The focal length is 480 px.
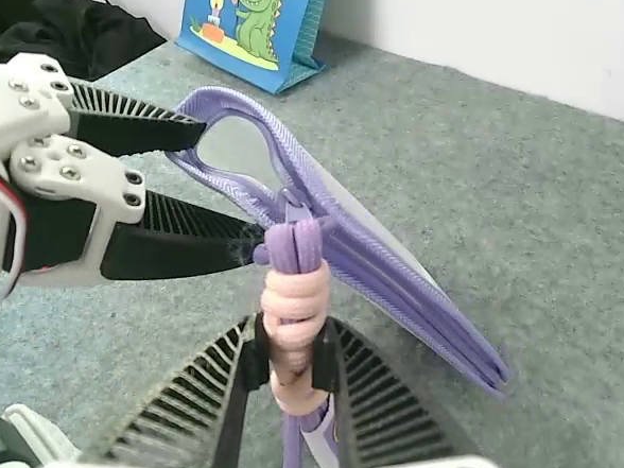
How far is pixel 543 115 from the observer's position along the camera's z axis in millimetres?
468

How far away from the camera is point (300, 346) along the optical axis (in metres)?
0.121

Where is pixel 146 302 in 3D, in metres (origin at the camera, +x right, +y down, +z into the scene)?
(-0.129, 0.054, 0.380)

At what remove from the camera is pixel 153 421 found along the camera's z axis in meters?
0.088

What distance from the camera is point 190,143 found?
8.43 inches

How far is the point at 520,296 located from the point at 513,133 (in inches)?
7.48

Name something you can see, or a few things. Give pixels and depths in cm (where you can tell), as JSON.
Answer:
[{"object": "blue dinosaur gift bag", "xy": [257, 21], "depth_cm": 55.0}, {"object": "pink-and-purple zip cord", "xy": [293, 298]}]

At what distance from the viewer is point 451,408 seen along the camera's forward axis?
0.293m

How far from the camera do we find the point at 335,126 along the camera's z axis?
1.639ft

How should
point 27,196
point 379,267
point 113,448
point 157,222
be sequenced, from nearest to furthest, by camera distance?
point 113,448, point 27,196, point 157,222, point 379,267

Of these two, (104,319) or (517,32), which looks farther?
(517,32)

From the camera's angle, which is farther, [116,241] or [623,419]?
[623,419]

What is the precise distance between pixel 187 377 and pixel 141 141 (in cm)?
12.4

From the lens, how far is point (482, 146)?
0.449 meters

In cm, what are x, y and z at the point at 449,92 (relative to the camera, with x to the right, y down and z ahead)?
(14.8, -15.2, 51.3)

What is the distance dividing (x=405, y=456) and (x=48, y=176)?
0.398ft

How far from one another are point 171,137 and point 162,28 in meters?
0.848

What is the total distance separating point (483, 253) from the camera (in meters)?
0.367
